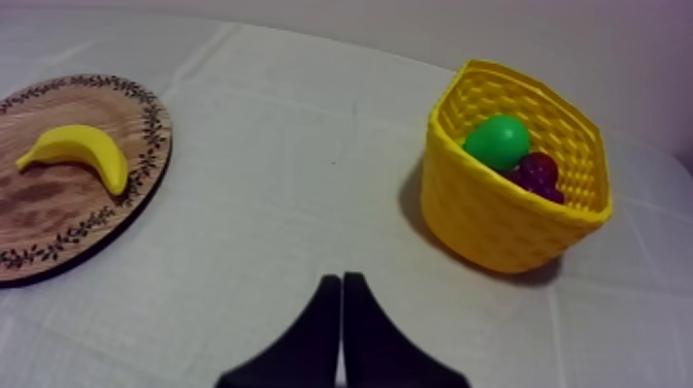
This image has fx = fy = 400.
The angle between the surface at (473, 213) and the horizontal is 82°.
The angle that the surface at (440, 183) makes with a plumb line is 11°.
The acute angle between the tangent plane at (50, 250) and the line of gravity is 81°.
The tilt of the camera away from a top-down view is 45°.
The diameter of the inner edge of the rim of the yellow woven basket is 21.6 centimetres.
